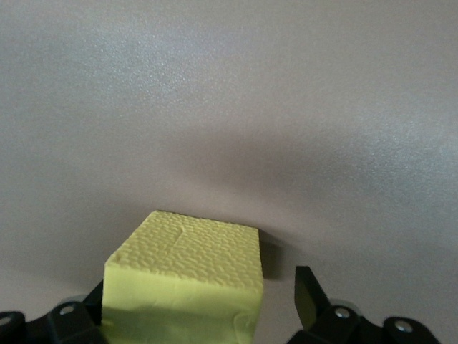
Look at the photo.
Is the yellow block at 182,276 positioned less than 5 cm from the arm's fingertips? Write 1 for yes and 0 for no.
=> 0
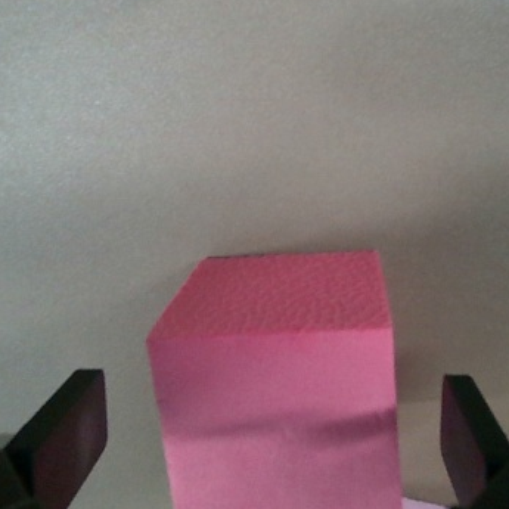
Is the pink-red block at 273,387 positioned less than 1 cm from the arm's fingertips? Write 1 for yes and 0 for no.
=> 0
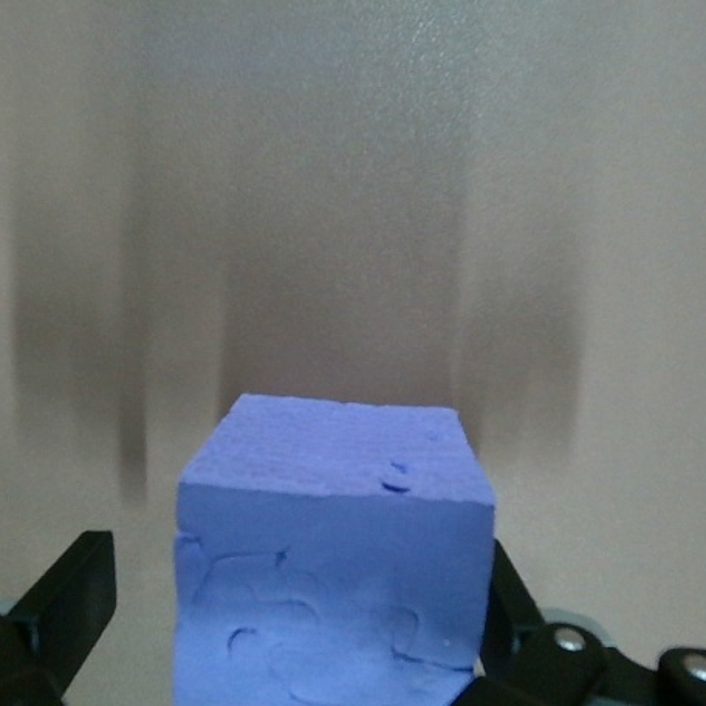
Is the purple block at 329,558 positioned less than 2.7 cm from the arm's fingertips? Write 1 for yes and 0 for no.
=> 0
